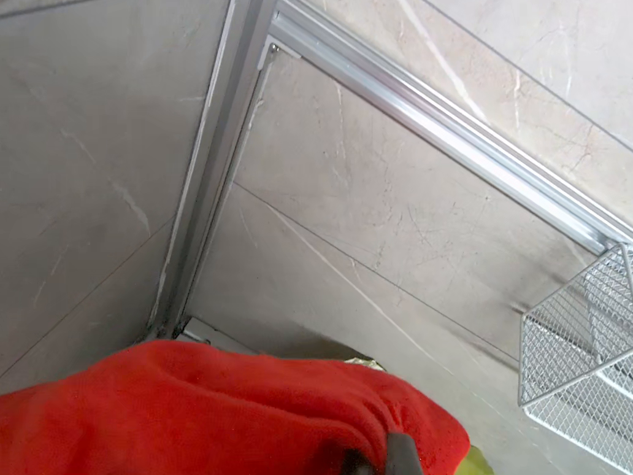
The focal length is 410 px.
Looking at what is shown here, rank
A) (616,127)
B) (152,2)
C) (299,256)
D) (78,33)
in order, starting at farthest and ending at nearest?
(299,256) > (616,127) > (152,2) > (78,33)

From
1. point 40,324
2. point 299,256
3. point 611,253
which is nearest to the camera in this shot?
point 611,253

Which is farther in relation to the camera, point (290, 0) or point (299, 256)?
point (299, 256)

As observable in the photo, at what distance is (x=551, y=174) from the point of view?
0.334 metres

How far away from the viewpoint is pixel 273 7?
326 mm

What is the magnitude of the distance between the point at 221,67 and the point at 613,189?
1.166 ft

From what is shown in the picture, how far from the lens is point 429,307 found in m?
0.471

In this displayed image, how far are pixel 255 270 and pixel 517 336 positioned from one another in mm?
326

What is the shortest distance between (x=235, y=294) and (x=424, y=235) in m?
0.275

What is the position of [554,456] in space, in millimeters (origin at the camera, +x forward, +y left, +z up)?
(537, -336, -287)

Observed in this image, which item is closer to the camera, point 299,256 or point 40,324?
point 40,324

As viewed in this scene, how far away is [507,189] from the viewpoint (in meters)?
0.337

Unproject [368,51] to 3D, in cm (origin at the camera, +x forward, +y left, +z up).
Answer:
(32.6, -4.4, 14.0)

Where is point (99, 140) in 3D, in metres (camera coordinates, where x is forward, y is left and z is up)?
(0.289, 0.135, 0.059)

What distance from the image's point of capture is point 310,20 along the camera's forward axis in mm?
319

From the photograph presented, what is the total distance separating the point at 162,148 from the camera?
371mm

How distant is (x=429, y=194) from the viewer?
0.394 meters

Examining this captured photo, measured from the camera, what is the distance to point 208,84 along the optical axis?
0.381 metres

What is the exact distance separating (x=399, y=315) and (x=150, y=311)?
331 millimetres

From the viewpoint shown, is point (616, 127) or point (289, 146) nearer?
point (616, 127)

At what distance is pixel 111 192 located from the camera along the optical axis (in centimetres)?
33.8

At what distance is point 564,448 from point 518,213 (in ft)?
1.185

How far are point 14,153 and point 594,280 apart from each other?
41.3cm
